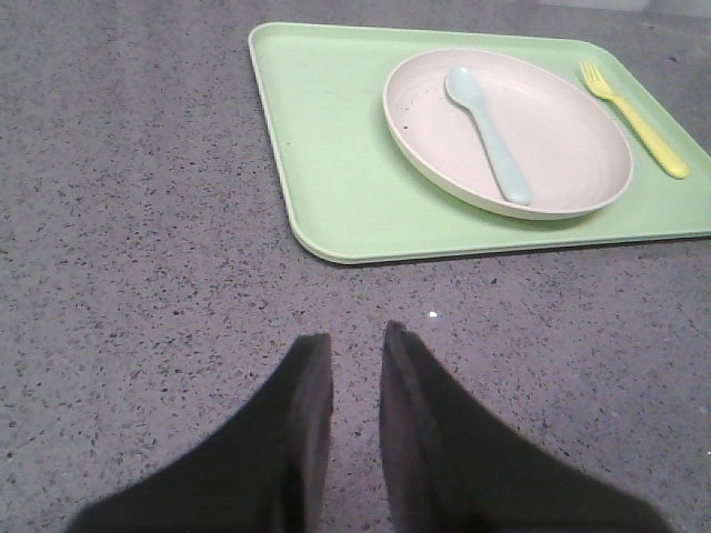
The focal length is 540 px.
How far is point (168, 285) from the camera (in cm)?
30.0
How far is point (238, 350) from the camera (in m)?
0.282
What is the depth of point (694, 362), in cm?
33.4
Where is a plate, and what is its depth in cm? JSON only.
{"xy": [556, 133], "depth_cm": 45.7}
